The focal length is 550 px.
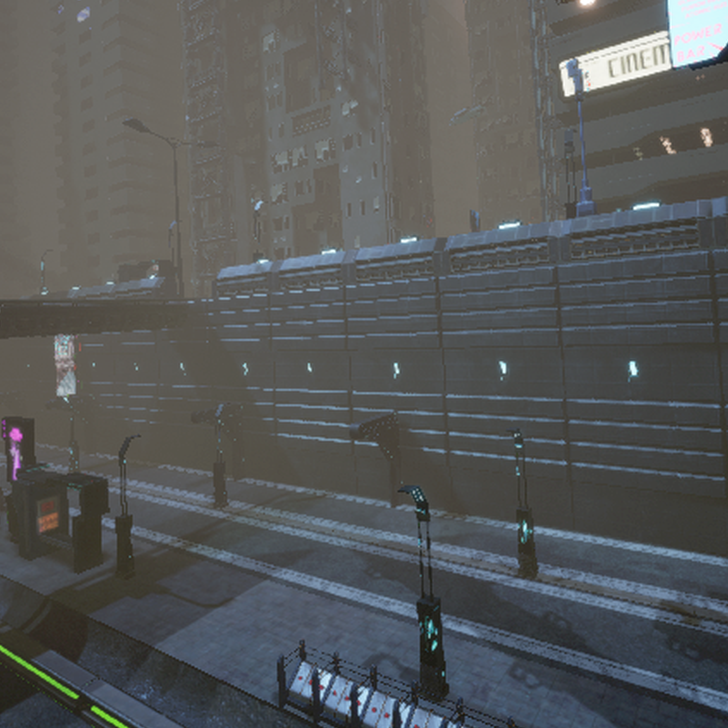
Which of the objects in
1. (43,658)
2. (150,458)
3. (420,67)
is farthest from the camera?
(420,67)

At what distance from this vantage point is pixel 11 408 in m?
53.7

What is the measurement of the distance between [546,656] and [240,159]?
165 ft

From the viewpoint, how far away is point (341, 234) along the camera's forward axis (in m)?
53.1

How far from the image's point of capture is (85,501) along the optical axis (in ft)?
79.0

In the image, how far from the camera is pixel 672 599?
19.5 m

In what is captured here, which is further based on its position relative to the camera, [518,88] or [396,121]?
[518,88]

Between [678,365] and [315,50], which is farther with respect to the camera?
[315,50]

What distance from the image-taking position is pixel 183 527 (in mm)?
29351

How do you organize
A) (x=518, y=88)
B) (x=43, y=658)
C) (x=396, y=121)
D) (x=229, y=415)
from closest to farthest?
(x=43, y=658)
(x=229, y=415)
(x=396, y=121)
(x=518, y=88)

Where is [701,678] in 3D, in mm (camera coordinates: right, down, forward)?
(9013, 8269, 15600)

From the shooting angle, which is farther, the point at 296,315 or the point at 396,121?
the point at 396,121

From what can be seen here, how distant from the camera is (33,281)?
76816 millimetres

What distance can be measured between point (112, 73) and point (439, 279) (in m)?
61.6

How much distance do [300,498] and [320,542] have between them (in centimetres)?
671

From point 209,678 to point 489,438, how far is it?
608 inches

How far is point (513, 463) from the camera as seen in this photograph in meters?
26.6

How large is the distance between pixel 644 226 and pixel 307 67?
40.2 metres

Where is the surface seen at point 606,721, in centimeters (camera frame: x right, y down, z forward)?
(591, 856, 1438)

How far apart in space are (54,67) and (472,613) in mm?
87833

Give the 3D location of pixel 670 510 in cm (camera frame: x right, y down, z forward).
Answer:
(1255, 584, 2312)

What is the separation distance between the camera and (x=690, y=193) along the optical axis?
3167cm

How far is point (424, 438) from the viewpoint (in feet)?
95.9
